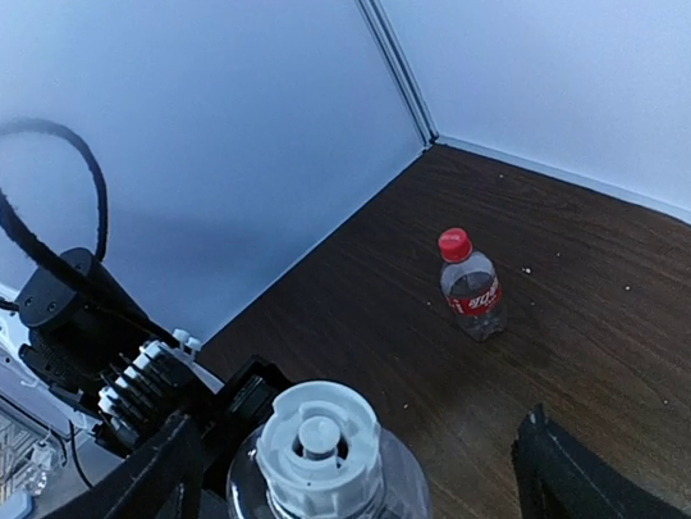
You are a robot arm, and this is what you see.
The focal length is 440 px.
Input: Compared with the white cap at [317, 442], does the red-label bottle at [472, 291] need the focus ring turned more toward minimum focus?
Output: no
Input: If the photo were rotated 90 degrees clockwise, would the red-label bottle at [472, 291] appear below or above the white cap at [317, 442]?
Output: below
Input: Which way would you flick the red-label bottle at [472, 291], right or left from the camera's view, to widen its gap to the white cap at [317, 442]?
Output: right
